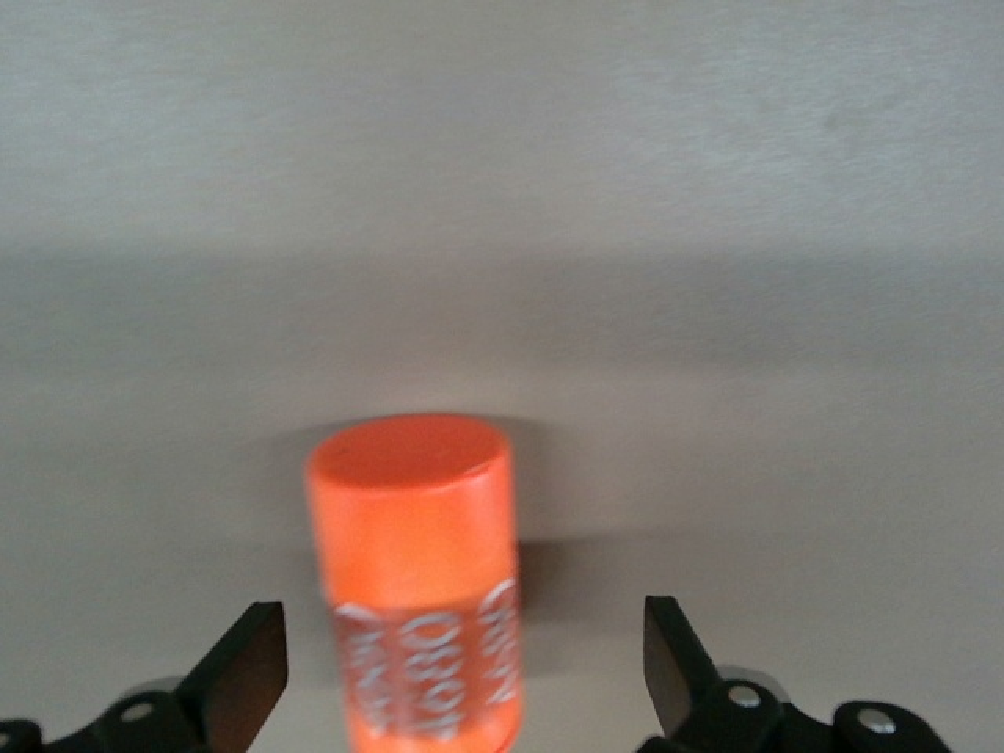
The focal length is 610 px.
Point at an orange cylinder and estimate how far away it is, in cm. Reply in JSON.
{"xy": [410, 493], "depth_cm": 12.6}
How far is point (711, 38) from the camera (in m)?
0.141
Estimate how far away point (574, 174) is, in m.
0.147
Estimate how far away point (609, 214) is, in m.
0.151
